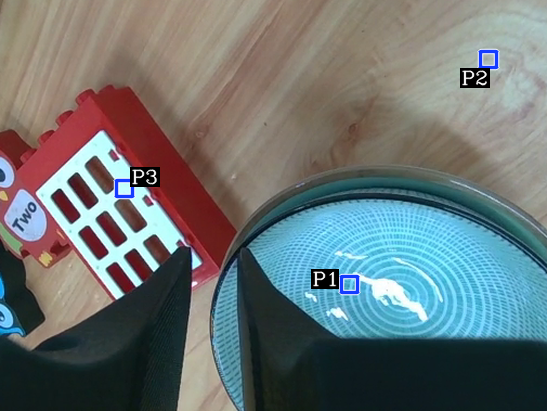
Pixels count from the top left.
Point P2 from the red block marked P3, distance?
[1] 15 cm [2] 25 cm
1
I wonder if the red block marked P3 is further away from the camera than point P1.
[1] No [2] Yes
2
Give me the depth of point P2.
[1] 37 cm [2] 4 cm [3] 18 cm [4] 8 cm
3
